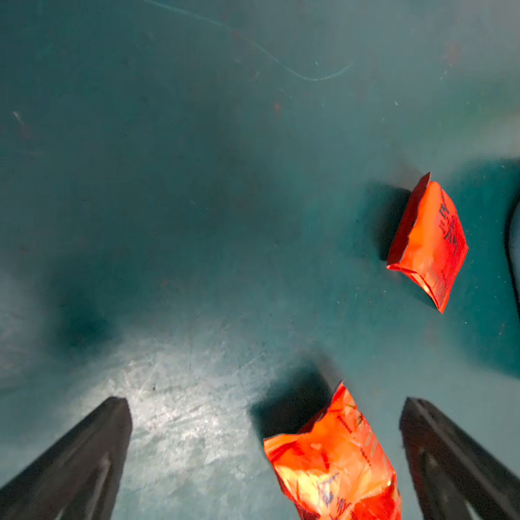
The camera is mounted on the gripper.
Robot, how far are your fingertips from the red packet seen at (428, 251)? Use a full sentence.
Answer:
The gap between the jaw tips and the red packet seen at (428, 251) is about 5.2 inches.
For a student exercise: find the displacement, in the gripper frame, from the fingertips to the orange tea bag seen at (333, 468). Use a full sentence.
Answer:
From the current fingertip position, the orange tea bag seen at (333, 468) is reached by moving 1.3 inches to the right, 2.6 inches down and 0.9 inches forward.
